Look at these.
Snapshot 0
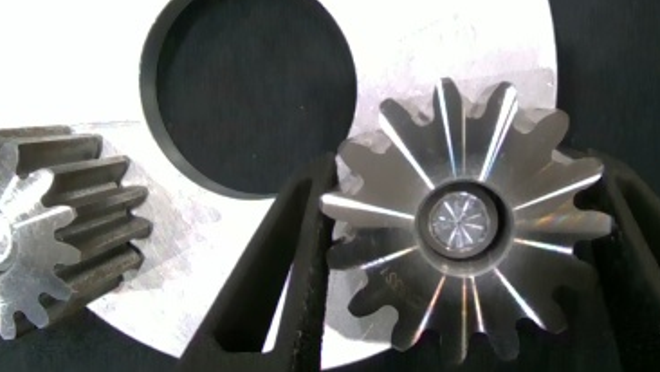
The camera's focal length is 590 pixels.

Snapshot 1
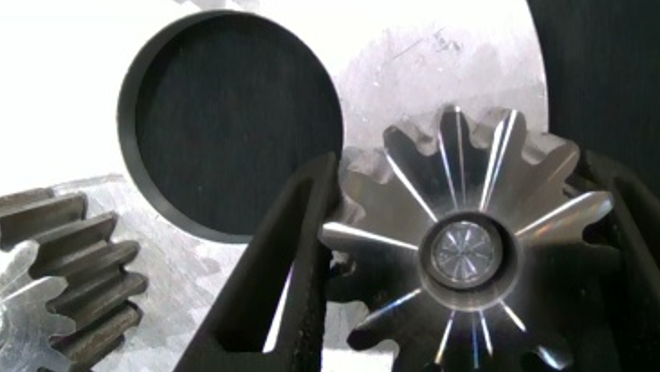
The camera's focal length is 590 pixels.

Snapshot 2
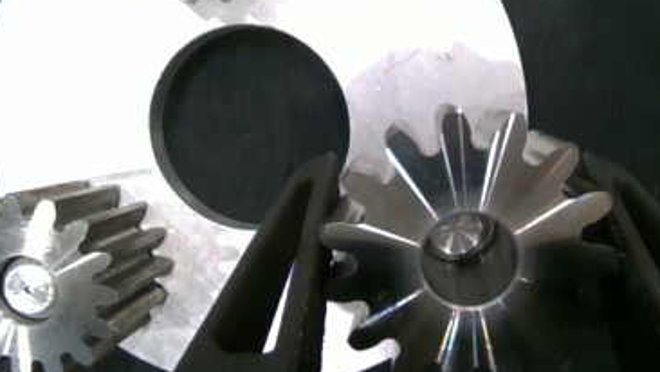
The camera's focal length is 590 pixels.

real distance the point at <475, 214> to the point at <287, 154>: 2.9 in.
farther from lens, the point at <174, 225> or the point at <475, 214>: The point at <174, 225>.
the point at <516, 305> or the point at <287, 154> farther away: The point at <287, 154>.
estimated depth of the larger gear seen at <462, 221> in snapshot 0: 3.8 in.
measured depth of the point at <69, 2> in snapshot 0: 5.6 in.
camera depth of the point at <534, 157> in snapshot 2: 3.8 in.
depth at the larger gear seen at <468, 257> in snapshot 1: 3.7 in.
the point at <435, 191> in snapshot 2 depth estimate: 3.7 in.
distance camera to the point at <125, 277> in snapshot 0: 5.8 in.
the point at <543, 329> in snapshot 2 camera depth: 3.5 in.
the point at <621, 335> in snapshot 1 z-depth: 3.6 in.
